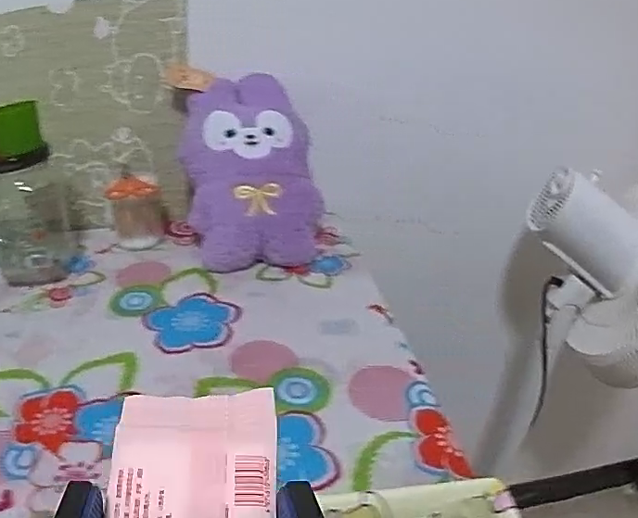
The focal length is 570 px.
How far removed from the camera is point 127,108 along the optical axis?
0.619 meters

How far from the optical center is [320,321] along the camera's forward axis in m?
0.496

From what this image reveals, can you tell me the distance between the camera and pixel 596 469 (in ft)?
3.828

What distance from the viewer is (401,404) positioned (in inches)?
15.85

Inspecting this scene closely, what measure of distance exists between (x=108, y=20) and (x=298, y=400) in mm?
460

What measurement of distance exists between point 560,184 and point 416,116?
19.4 centimetres

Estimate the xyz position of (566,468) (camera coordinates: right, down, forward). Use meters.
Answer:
(0.577, 0.433, 1.142)

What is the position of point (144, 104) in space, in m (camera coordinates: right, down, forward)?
(-0.192, -0.183, 0.622)

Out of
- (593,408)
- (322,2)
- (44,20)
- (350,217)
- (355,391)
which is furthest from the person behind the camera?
(593,408)

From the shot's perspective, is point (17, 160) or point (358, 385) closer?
point (358, 385)

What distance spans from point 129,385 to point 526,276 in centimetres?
64.5

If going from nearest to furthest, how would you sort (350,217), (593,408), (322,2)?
(322,2) → (350,217) → (593,408)

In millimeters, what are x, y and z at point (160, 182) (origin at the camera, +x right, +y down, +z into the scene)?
(-185, -95, 664)

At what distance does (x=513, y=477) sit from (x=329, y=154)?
825 mm

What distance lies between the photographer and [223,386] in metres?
0.407

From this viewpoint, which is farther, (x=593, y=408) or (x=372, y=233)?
(x=593, y=408)

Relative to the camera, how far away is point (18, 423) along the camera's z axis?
0.354 metres

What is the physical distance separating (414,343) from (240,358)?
1.523 feet

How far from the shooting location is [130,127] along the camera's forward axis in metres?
0.629

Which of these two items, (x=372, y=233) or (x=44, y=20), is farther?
(x=372, y=233)

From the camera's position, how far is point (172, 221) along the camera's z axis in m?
0.677

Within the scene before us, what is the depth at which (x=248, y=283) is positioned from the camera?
548 millimetres

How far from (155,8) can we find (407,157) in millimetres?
352
